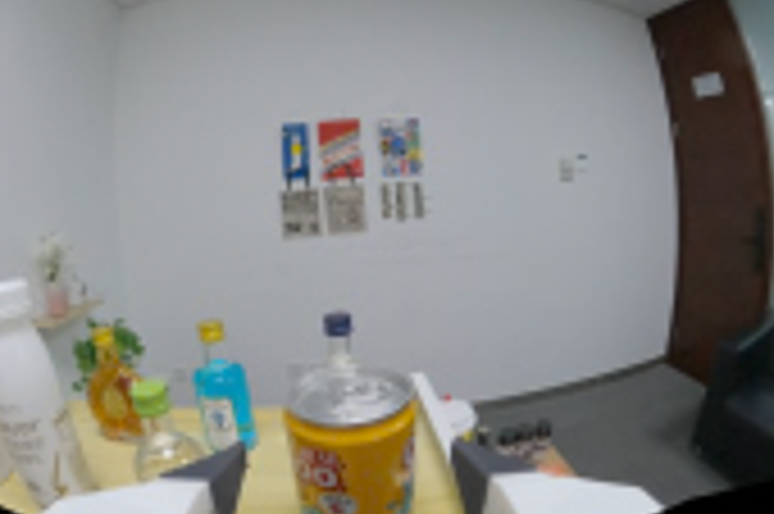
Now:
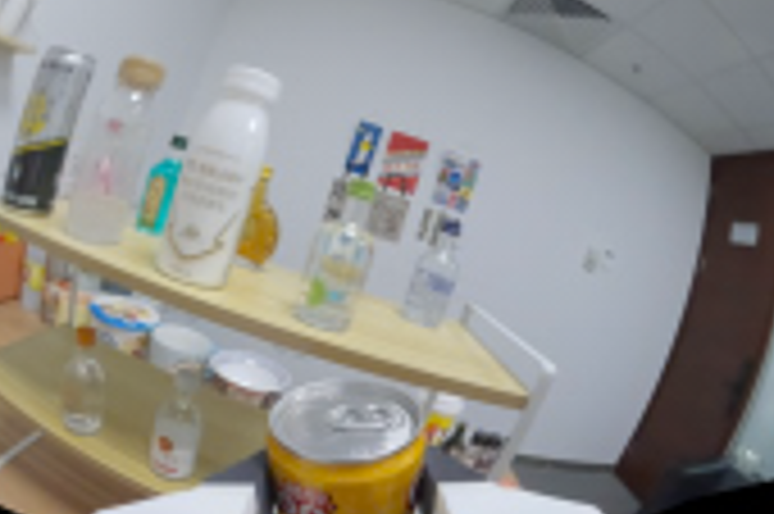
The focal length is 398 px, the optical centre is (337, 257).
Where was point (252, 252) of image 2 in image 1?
[130, 422]
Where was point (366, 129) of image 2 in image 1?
[291, 132]
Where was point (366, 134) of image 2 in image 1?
[292, 136]
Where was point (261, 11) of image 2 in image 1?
[145, 57]
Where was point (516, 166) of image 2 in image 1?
[455, 106]
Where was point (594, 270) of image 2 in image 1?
[572, 178]
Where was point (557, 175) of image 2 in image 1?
[499, 99]
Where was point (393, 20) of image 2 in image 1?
[276, 12]
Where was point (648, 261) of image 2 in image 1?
[623, 148]
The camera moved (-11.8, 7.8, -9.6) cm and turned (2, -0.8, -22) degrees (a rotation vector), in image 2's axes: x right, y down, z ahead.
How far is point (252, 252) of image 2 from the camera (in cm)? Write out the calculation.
Match in image 1: (130, 422)
Lens distortion: too large to triangulate
Estimated depth ≈ 35.6 cm
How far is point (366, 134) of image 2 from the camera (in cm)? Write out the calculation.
Match in image 1: (292, 136)
Lens distortion: small
With the camera's turn undone = (292, 136) rotated by (-2, 0.8, 22) degrees = (343, 144)
Disparity in x = 343 − 366 = -23 px
Pixels from centre = 343 − 337 = 6 px
Depth = (focal length × move right − pixels from centre × move ahead) / disparity = (398 × (-11.8) − 6 × (-9.6)) / (-23) = (-4696.4 − (-57.6)) / (-23) = -4638.8 / (-23) = 201.7 cm
